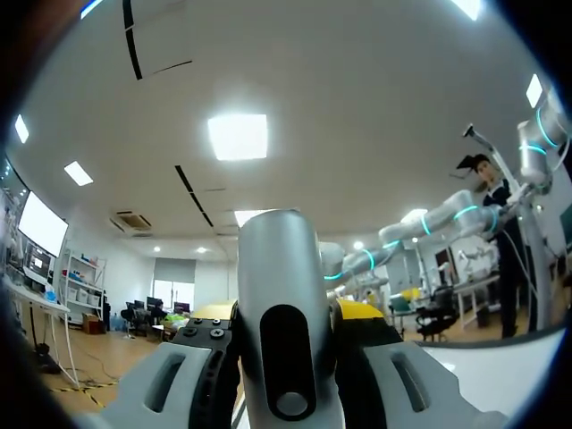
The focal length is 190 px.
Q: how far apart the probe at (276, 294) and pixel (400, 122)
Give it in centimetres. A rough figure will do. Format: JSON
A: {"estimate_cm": 238}
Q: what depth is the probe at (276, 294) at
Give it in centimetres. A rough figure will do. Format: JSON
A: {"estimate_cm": 8}
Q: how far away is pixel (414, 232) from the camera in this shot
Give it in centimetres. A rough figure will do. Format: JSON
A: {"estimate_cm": 65}
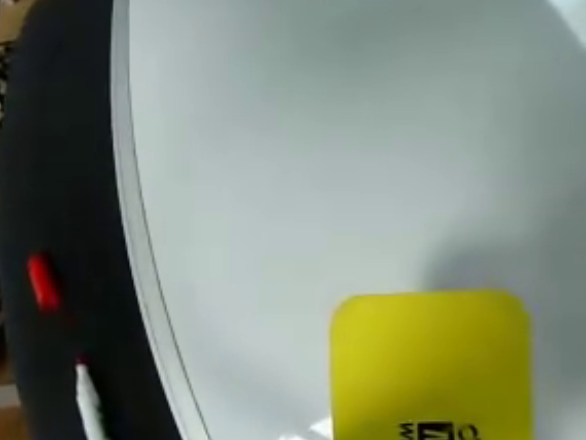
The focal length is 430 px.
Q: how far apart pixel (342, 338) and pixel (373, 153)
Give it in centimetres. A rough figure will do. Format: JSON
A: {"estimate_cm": 12}
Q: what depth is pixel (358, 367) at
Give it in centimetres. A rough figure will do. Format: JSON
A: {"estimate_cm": 9}
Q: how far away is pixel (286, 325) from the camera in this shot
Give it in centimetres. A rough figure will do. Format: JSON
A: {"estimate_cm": 19}
